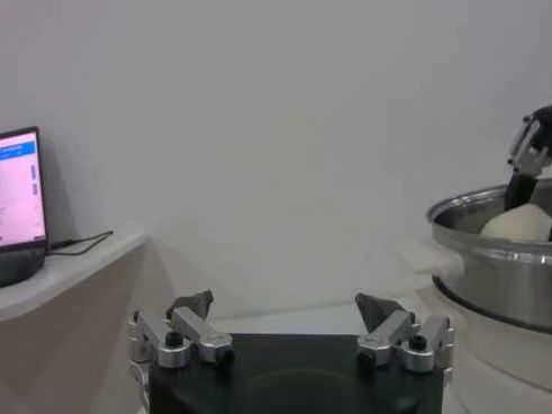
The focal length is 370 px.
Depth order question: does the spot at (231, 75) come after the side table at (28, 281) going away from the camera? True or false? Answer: true
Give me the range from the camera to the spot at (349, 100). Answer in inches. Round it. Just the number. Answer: 26
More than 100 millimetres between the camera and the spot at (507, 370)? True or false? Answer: true
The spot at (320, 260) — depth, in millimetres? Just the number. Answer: 723
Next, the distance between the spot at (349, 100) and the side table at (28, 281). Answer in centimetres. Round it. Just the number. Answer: 59
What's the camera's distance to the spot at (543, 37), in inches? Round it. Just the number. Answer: 24
